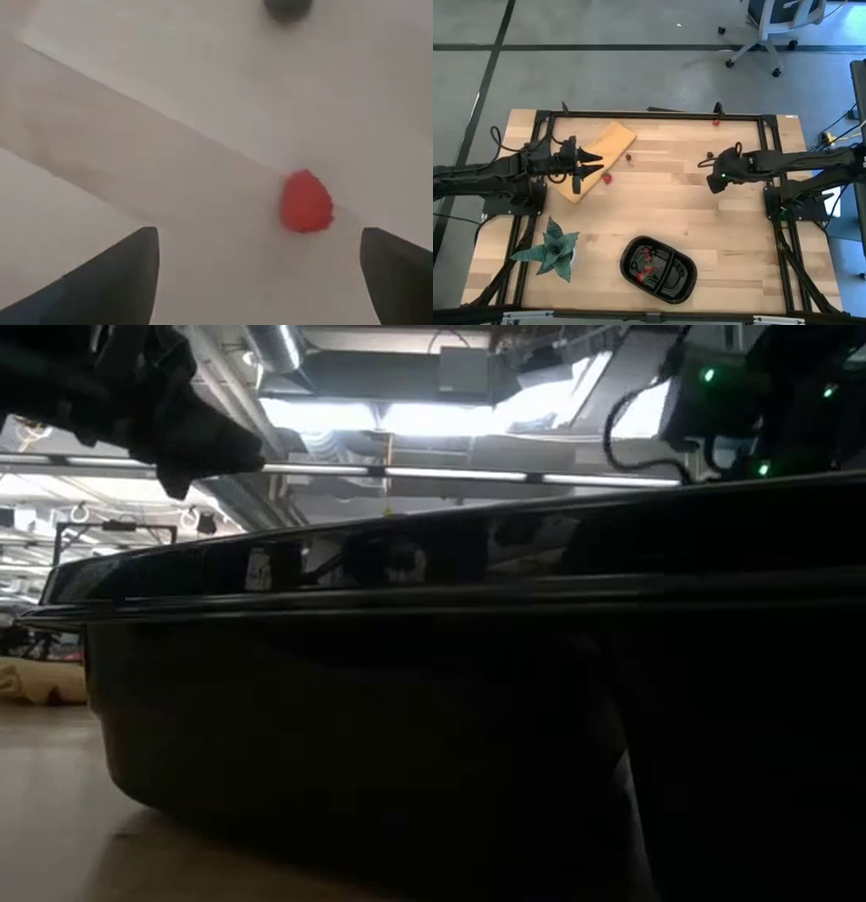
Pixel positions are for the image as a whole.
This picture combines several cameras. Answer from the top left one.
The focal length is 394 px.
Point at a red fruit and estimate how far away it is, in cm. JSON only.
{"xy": [306, 201], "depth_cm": 17.4}
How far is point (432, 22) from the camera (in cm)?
19.2
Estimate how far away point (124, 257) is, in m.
0.081
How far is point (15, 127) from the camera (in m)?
0.187
